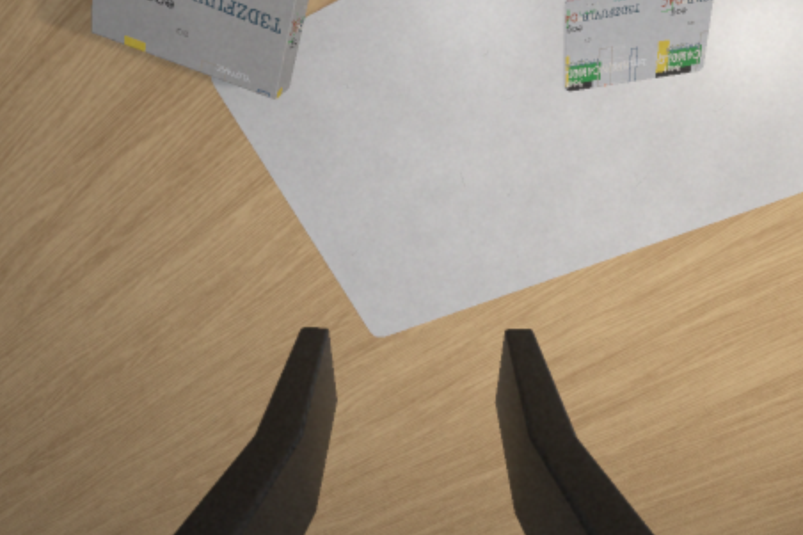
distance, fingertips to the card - 28.1 cm.
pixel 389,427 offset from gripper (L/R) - Left: 2.9 cm.
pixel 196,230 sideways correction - Left: 17.1 cm.
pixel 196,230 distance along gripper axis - 24.3 cm.
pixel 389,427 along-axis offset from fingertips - 23.9 cm.
